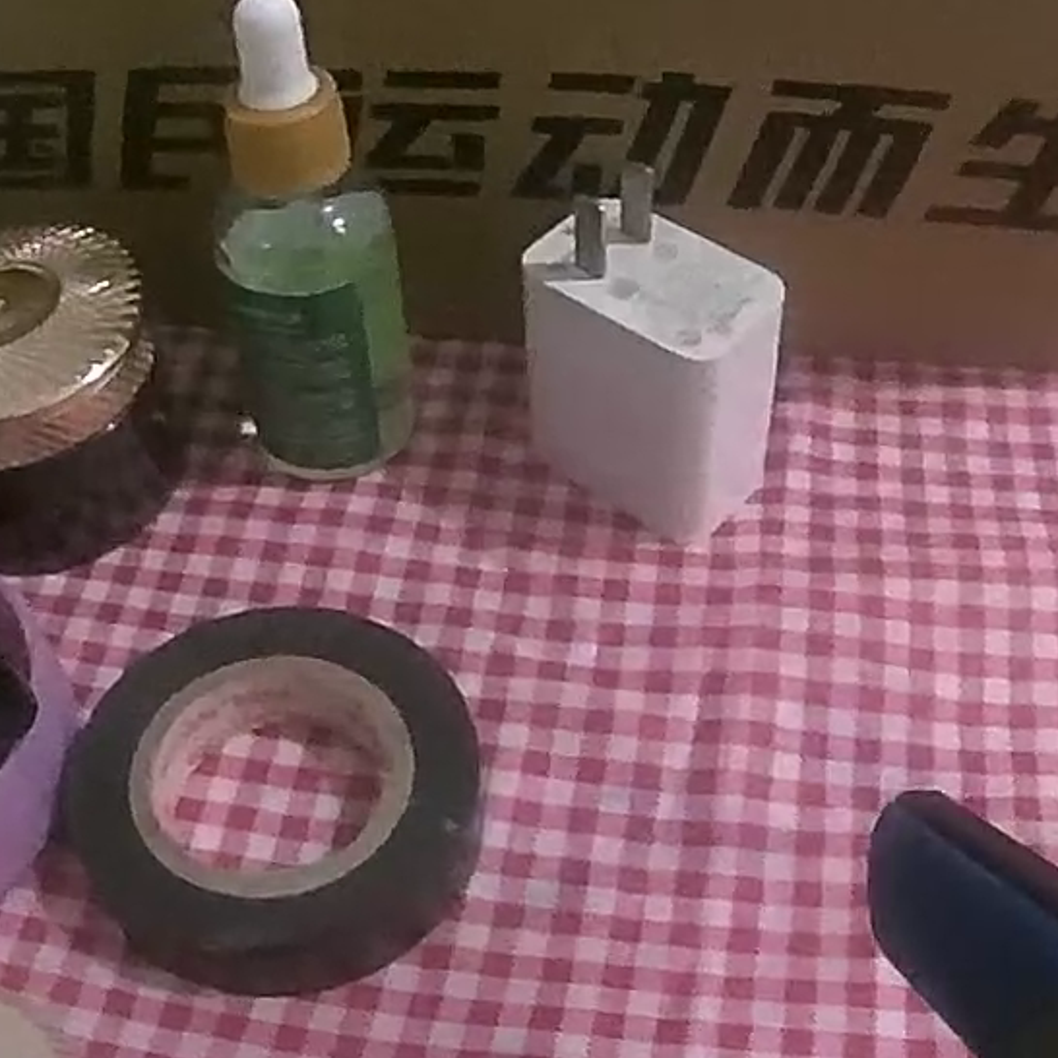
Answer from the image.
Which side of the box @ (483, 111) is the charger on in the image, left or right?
right

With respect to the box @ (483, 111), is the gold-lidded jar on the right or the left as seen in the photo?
left

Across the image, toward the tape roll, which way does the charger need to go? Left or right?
left

